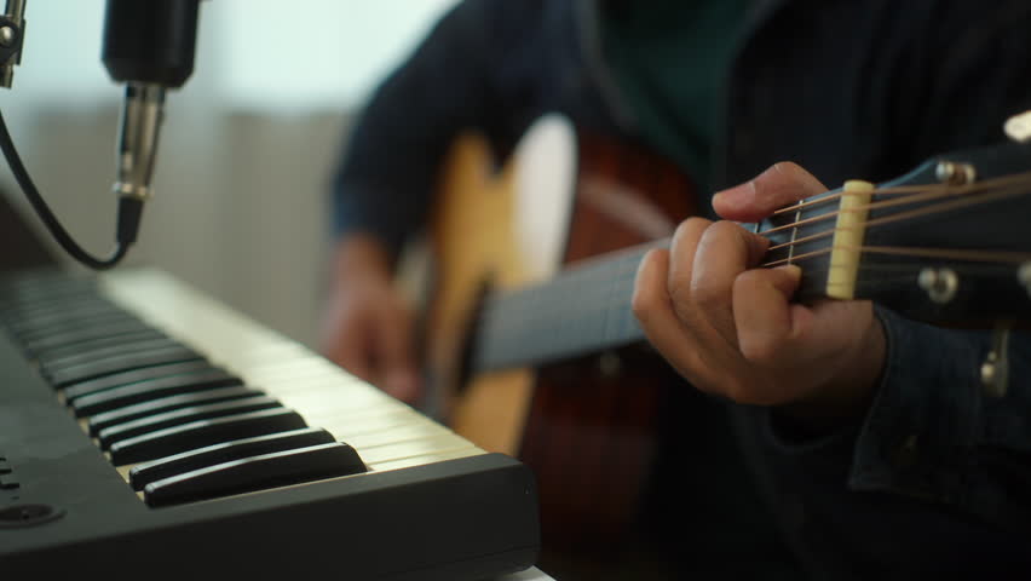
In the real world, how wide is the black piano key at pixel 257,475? 13 millimetres.
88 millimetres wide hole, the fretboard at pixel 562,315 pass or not Yes.
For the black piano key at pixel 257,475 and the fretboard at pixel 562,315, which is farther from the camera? The fretboard.
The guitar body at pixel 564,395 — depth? 1002 millimetres.
